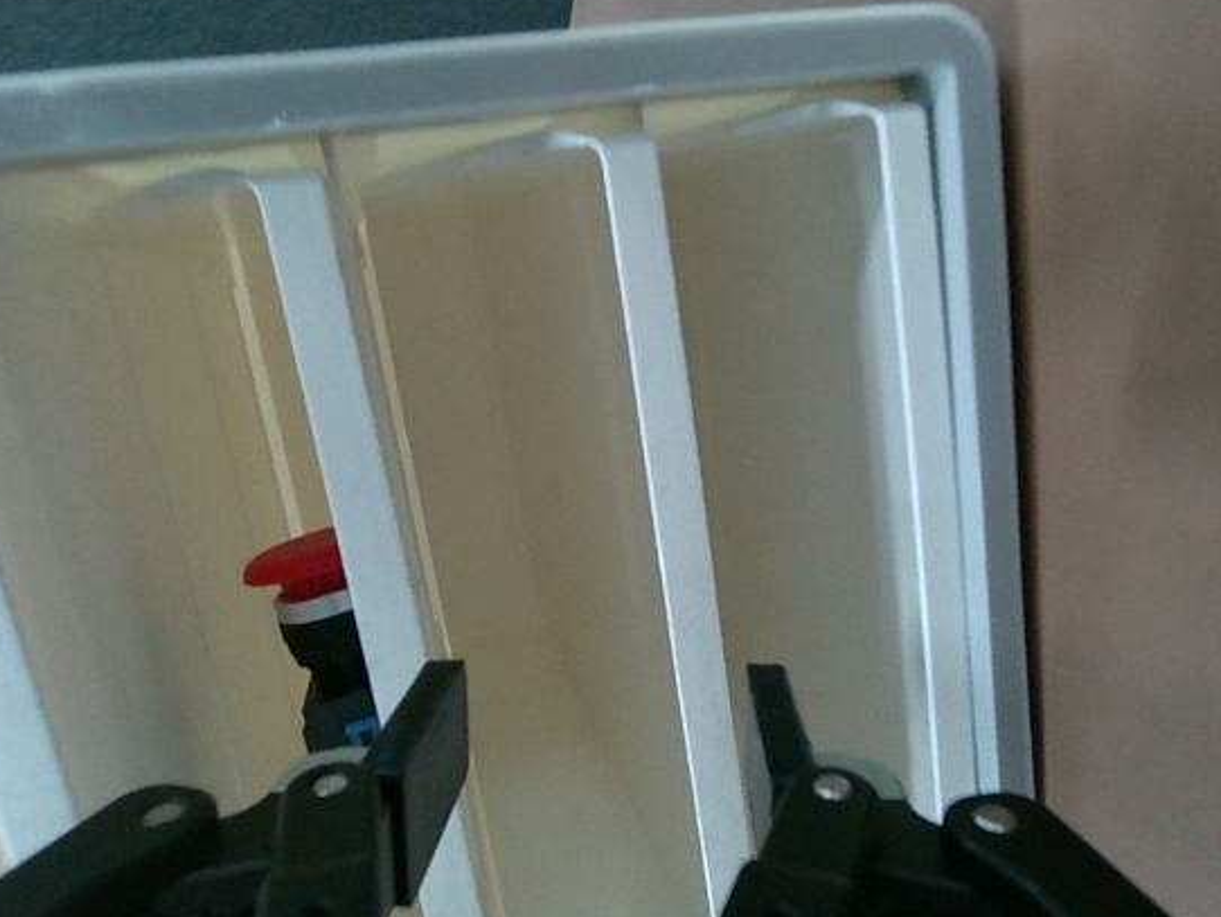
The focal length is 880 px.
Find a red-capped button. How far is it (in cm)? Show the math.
Location: (305, 566)
Opposite edges: (286, 544), (302, 600)
Size in the image = √((302 - 286)² + (600 - 544)²) = 58 px
Physical size ≈ 1.5 cm
Distance from the camera = focal length × physical size / size in the image = 880 × 1.5 / 58 = 22.8 cm
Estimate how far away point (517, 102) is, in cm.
16.7
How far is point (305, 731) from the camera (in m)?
0.22
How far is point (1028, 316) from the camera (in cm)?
21.1
